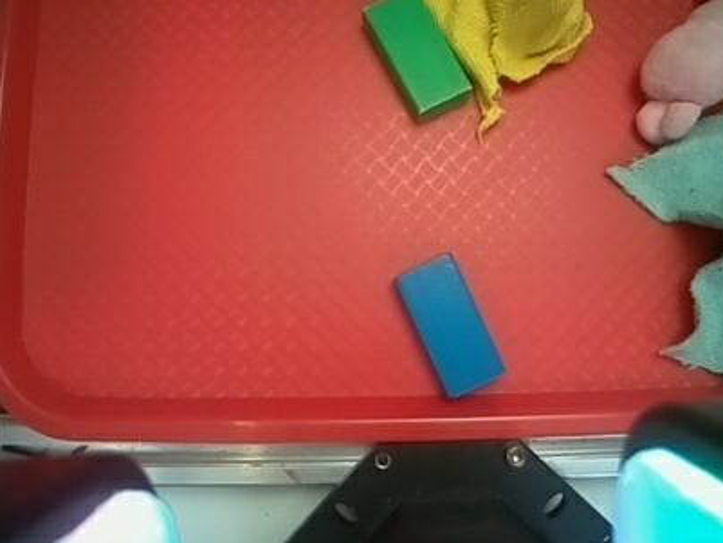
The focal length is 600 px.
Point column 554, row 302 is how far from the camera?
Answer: 28.8 cm
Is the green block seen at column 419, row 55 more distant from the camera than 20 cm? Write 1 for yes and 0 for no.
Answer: 1
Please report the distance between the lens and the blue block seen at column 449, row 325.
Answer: 27.6 cm
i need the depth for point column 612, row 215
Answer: 28.8 cm
